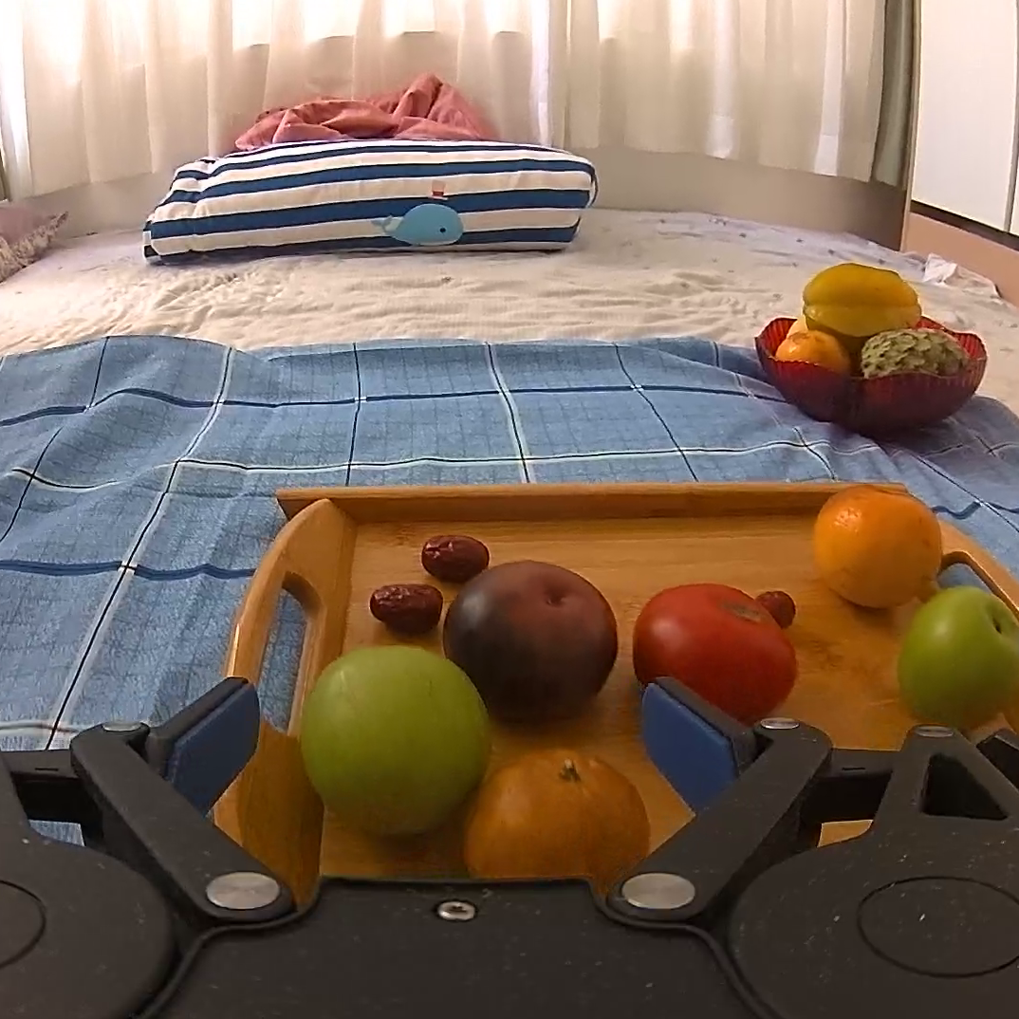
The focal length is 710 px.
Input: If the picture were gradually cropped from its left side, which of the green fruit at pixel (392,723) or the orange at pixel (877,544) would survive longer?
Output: the orange
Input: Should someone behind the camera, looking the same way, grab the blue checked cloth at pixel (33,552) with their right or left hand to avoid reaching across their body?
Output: left
